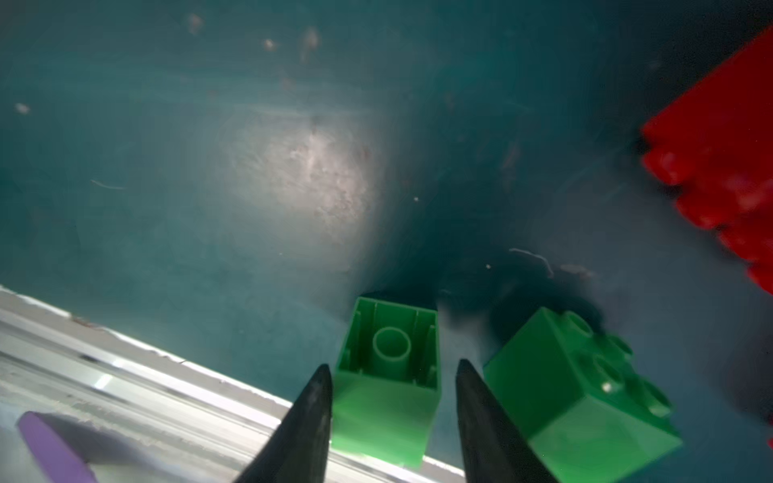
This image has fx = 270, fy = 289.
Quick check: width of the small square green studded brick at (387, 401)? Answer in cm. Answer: Around 3.1 centimetres
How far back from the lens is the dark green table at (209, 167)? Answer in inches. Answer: Around 3.6 inches
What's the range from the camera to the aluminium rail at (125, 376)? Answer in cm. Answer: Around 15.4 centimetres
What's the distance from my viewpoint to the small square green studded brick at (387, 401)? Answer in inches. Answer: Around 3.1 inches
